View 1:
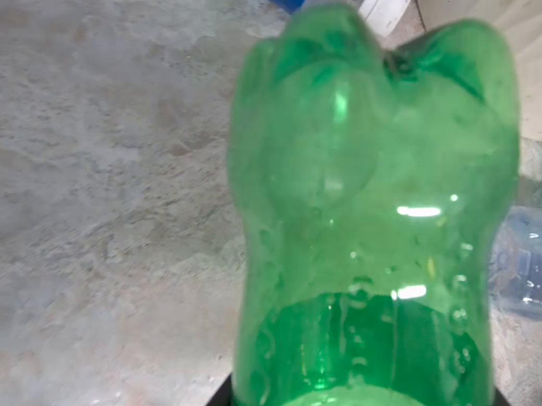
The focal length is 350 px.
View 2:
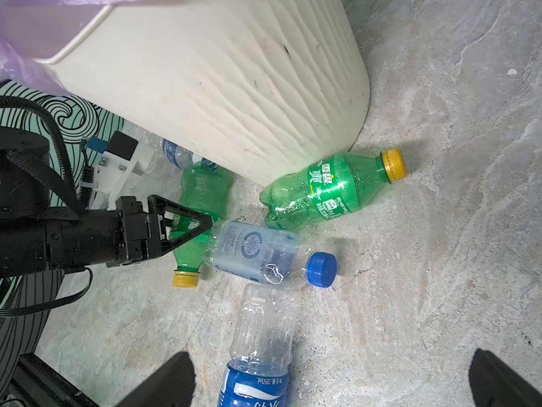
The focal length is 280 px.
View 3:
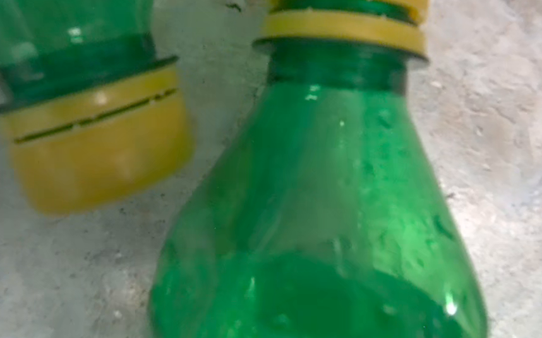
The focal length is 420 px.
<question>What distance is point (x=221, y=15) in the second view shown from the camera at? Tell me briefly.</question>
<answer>7.3 inches.</answer>
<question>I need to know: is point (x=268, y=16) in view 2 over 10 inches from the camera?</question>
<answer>no</answer>
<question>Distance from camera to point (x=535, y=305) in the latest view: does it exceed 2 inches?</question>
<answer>yes</answer>
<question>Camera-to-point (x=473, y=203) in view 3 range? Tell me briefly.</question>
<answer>It's about 4.7 inches away.</answer>
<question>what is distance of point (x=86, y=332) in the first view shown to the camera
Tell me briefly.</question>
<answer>About 7.4 inches.</answer>
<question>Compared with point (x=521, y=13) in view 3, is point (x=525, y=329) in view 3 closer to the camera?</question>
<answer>no</answer>
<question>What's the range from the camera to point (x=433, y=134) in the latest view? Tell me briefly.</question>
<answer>Estimated at 4.5 inches.</answer>
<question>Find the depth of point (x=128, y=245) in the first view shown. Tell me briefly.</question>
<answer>About 7.5 inches.</answer>
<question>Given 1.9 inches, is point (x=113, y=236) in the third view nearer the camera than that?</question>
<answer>no</answer>
